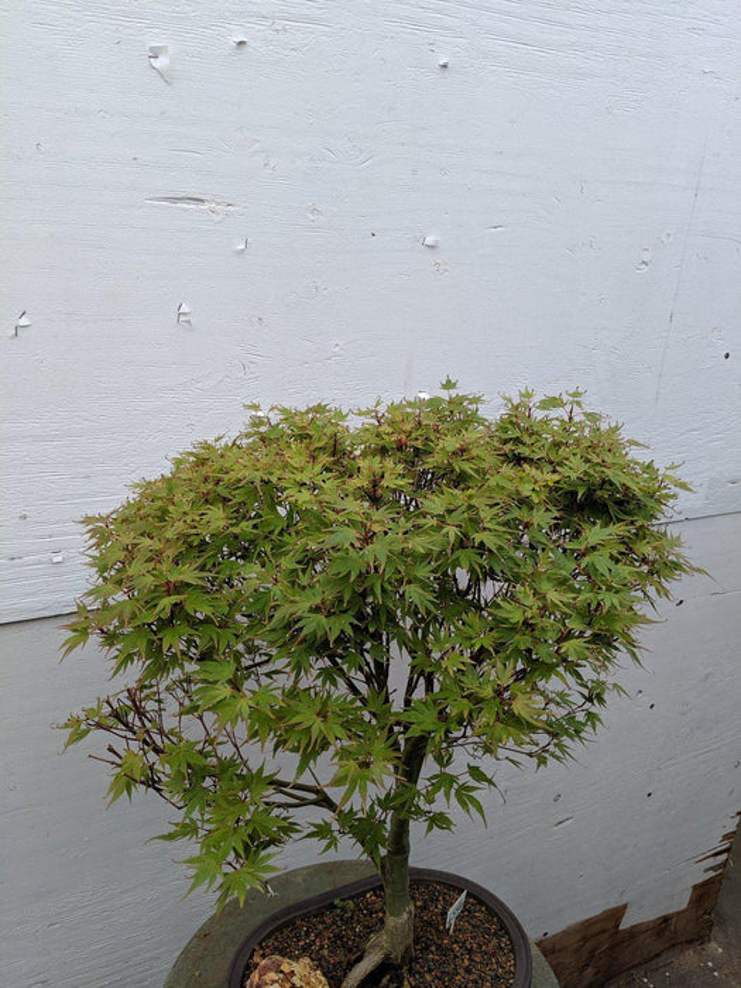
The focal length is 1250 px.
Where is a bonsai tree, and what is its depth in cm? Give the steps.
Pixel: (366, 621)
Endpoints: (99, 757), (671, 473)
Span in the image = sqrt((671 - 99)^2 + (757 - 473)^2) = 639 px
Physical span ≈ 54.0 cm
Depth = focal length * physical span / span in the image = 1250 * 54.0 / 639 = 105.6 cm
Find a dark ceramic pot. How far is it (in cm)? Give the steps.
Pixel: (369, 885)
Endpoints: (242, 942), (515, 916)
Span in the image = sqrt((515 - 242)^2 + (942 - 916)^2) = 274 px
Physical span ≈ 27.0 cm
Depth = focal length * physical span / span in the image = 1250 * 27.0 / 274 = 123.2 cm
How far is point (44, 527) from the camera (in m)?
1.279
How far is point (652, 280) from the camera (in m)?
1.555
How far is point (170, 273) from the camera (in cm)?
126.3
